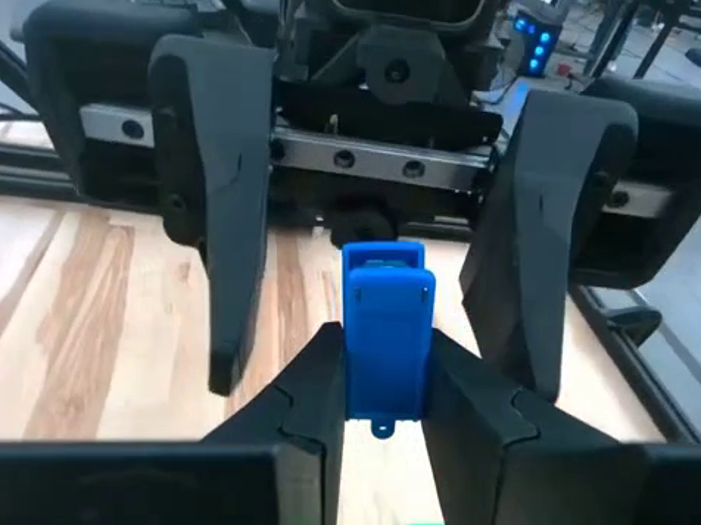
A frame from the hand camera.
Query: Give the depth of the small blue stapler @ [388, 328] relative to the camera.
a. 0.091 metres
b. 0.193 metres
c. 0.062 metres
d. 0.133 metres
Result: a
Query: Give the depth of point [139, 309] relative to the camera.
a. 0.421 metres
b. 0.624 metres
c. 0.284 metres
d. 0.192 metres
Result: a
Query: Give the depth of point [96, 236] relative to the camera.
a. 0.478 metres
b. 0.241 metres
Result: a
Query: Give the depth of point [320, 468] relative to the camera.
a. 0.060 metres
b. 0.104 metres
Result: a
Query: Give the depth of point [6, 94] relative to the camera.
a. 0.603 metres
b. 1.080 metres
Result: a
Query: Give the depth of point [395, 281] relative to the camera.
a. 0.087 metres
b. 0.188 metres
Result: a
